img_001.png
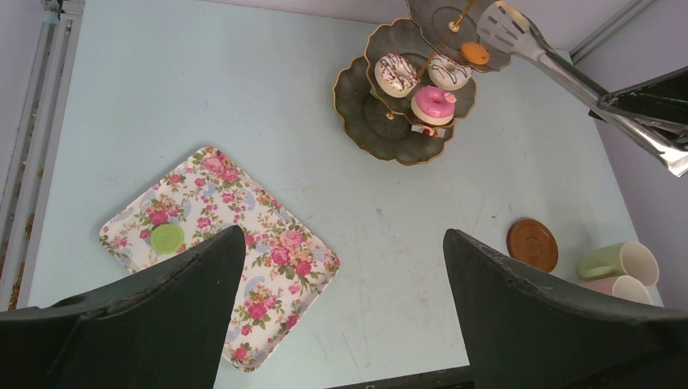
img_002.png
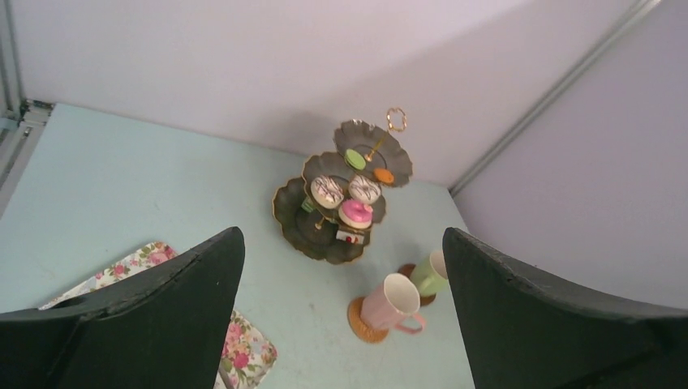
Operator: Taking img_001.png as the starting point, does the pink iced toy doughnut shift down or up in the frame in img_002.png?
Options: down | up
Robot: down
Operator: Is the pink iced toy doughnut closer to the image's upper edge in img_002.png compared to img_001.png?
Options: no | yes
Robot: no
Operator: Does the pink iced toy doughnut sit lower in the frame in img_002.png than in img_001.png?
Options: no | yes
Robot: yes
